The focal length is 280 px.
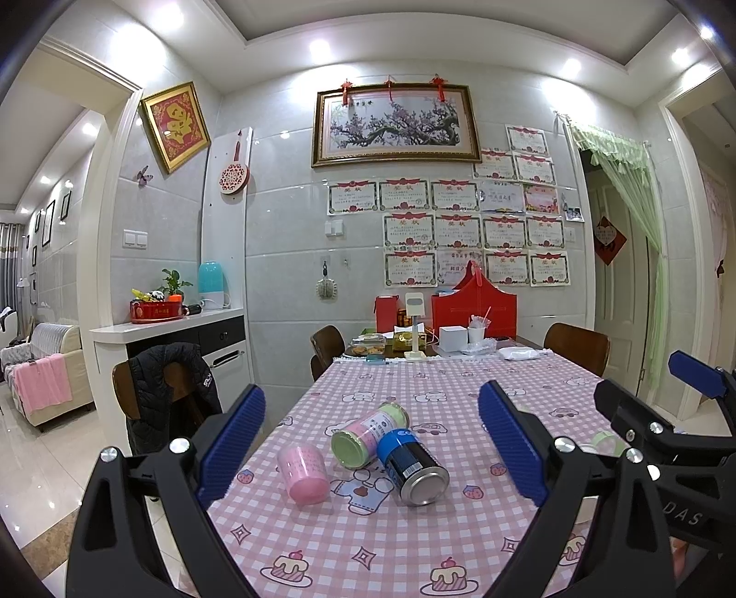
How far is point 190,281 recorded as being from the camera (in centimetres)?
149.1

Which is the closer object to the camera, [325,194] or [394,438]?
[394,438]

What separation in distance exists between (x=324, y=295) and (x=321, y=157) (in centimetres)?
80.7

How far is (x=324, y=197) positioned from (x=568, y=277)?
1.50m

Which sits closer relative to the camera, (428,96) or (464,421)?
(464,421)

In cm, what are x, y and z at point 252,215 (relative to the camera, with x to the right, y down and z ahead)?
(-71.5, -55.7, 156.0)

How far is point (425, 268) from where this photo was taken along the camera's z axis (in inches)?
58.12

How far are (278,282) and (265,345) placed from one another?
38.9 cm

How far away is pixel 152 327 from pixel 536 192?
202.8cm

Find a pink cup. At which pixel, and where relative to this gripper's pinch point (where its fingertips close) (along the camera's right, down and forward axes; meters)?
[303,474], offset (-0.082, 0.171, 0.171)

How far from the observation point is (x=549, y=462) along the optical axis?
0.209 feet

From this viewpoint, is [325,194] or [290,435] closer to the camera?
[290,435]

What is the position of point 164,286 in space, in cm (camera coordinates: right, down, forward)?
(-112.5, -11.4, 126.1)

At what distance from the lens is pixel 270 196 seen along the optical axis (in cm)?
153.8

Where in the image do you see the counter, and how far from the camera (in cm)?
(368,542), 23.4 cm

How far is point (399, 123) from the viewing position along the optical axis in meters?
1.40

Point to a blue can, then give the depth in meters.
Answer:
(411,466), 0.299 meters

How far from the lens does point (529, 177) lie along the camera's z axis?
1.35 m

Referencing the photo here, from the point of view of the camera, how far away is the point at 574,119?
1.25m

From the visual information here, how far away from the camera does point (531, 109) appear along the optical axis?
1.29m
